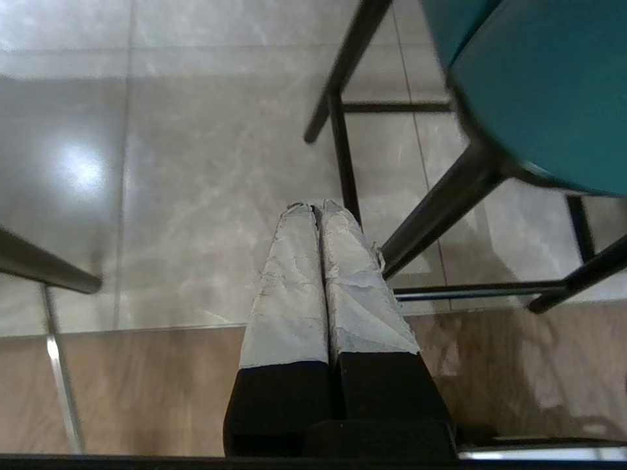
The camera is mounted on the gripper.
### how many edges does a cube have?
a cube has 12 edges.

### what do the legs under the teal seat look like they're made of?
they look like dark painted metal.

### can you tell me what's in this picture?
a gripper with two fingers wrapped in whitish tape points down over a floor, with a teal seat on dark legs off to the right.

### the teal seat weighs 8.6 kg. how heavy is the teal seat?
it weighs 8.6 kg.

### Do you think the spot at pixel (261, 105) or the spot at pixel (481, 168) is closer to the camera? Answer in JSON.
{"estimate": "spot at pixel (481, 168)"}

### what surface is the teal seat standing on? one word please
floor

